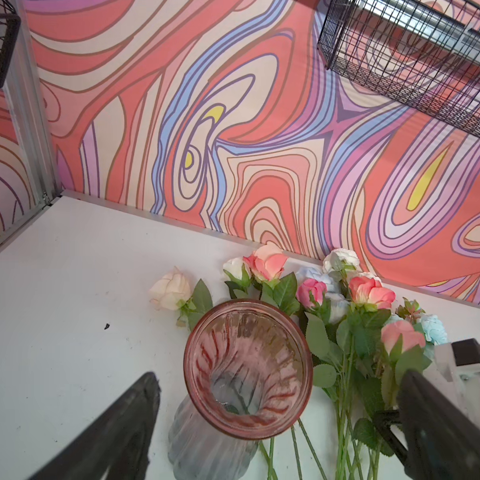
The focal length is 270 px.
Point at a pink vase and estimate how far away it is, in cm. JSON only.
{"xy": [246, 354], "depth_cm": 25.1}
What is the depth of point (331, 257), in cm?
59.1
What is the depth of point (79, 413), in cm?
31.6
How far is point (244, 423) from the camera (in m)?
0.180
